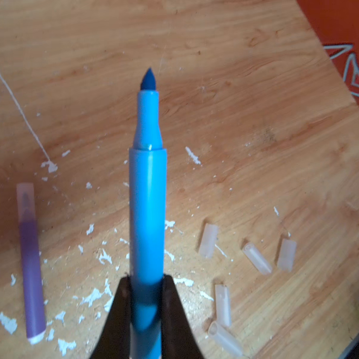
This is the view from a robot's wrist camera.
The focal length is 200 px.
point (225, 308)–the blue pen at (147, 202) distance (metres): 0.220
the blue pen at (147, 202) depth estimate (metres): 0.075
spatial distance point (90, 59) to point (100, 285) (metres): 0.254
point (225, 308) depth from viewpoint (metres): 0.244
sensor-to-point (90, 59) distance (metres): 0.241
nearer to lens (point (143, 262) / point (100, 285)): point (143, 262)
